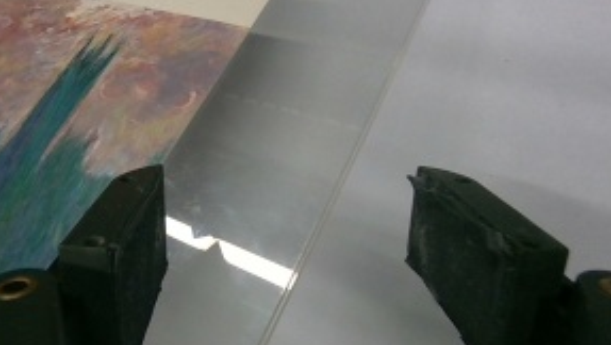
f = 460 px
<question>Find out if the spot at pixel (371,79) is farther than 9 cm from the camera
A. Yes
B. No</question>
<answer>A. Yes</answer>
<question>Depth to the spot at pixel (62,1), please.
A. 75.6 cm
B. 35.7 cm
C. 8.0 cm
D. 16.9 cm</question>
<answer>D. 16.9 cm</answer>
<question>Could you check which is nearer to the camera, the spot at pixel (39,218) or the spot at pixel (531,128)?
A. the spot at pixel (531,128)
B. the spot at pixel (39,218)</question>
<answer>B. the spot at pixel (39,218)</answer>
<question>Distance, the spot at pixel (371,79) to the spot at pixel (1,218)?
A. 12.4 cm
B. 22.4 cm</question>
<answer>A. 12.4 cm</answer>
